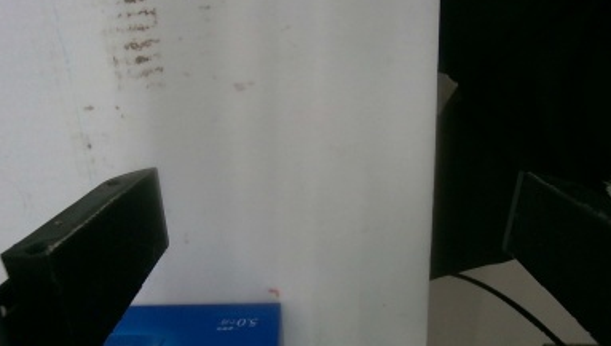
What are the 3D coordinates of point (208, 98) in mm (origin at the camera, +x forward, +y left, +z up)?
(283, 80, 62)

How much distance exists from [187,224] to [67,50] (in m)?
0.171

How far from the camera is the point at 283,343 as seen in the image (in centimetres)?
33.6

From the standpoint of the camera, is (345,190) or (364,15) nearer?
(364,15)

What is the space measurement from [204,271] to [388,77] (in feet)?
0.773

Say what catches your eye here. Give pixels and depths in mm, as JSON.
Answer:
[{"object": "blue box", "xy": [201, 332], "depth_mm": 283}]

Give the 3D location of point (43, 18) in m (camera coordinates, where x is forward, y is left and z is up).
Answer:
(0.266, 0.206, 0.122)

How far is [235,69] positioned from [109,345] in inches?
9.45

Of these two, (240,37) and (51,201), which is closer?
(240,37)

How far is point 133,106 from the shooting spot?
283 millimetres

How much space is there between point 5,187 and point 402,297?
1.214ft

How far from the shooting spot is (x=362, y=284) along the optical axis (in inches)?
12.81

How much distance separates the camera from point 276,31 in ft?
0.896

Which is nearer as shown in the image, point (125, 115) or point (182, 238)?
point (125, 115)

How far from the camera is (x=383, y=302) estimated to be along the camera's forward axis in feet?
1.083

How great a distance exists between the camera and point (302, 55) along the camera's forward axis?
278mm

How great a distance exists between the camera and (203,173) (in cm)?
29.7

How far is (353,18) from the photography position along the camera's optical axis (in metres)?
0.273
